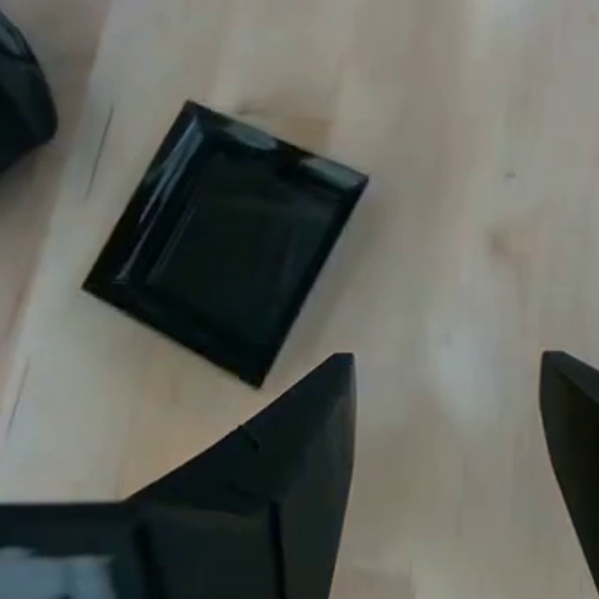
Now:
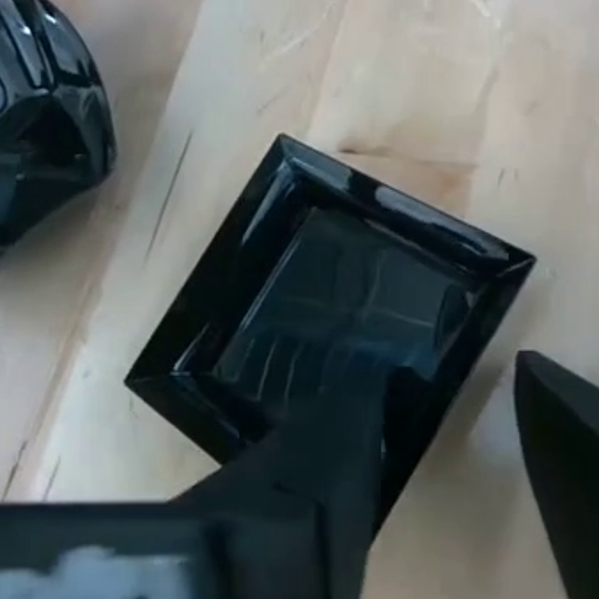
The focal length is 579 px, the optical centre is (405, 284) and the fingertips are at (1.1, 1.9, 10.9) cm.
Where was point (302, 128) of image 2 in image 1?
[205, 93]
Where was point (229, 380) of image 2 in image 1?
[160, 283]
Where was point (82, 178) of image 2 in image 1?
[23, 141]
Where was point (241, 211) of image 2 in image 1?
[161, 161]
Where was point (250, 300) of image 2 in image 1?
[172, 226]
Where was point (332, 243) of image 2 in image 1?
[232, 179]
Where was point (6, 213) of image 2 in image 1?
out of view
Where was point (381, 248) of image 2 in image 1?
[267, 182]
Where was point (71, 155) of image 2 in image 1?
[11, 123]
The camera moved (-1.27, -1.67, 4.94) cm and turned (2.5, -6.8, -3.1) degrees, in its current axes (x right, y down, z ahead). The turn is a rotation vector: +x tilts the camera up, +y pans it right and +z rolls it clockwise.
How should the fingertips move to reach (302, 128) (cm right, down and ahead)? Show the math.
Match in image 1: (205, 93)
Lens distortion: small, but there's too little parallax to triangulate reliably
Depth by eye: about 13.9 cm
Right of the camera = (x - centre x) * depth / focal length = (302 - 405) * 13.9 / 579 = -2.5 cm
Down from the camera = (y - centre y) * depth / focal length = (128 - 284) * 13.9 / 579 = -3.7 cm
From the fingertips = (right, down, depth) - fingertips = (-2.5, -3.7, 13.9) - (1.1, 1.9, 10.9) = (-3.6, -5.6, 3.0) cm
Between the fingers? no
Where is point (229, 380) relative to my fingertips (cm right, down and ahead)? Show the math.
Match in image 1: (160, 283)
Lens distortion: small
Without the rotation = (160, 283) rotated by (-2.5, 6.8, 3.1) degrees = (237, 297)
Shift in y = 297 - 380 = -83 px
Pixels from centre = 297 - 284 = 13 px
Depth = (focal length * move down - pixels from centre * move ahead) / shift = (579 * (-1.67) - 13 * 4.94) / (-83) = (-966.93 - 64.22) / (-83) = -1031.15 / (-83) = 12.4 cm
Right of the camera = (x - centre x) * depth / focal length = (229 - 405) * 12.4 / 579 = -3.8 cm
Down from the camera = (y - centre y) * depth / focal length = (380 - 284) * 12.4 / 579 = 2.1 cm
From the fingertips = (right, down, depth) - fingertips = (-3.8, 2.1, 12.4) - (1.1, 1.9, 10.9) = (-4.9, 0.2, 1.5) cm
Between the fingers? maybe
